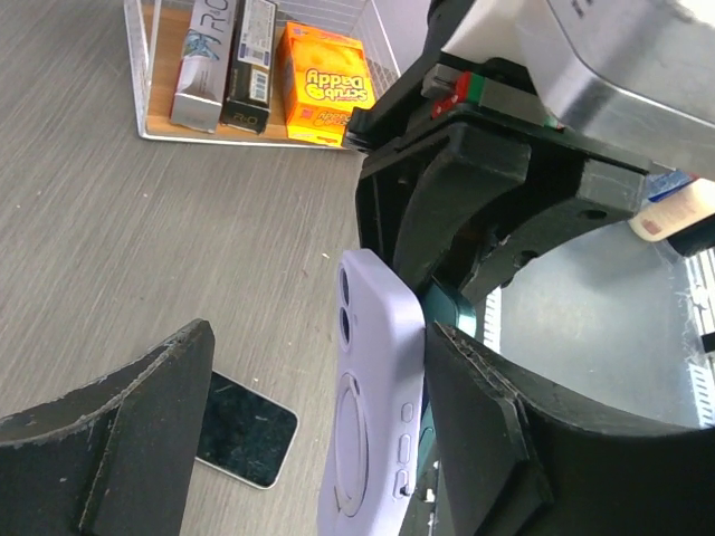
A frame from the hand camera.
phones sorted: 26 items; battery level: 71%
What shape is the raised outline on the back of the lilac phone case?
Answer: It is a ring, seen at an angle so it looks like an oval.
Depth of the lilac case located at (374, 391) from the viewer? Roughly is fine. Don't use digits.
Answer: Six inches.
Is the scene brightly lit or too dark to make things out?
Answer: Brightly lit.
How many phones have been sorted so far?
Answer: 26 items
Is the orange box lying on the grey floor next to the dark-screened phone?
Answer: No, it's in the basket.
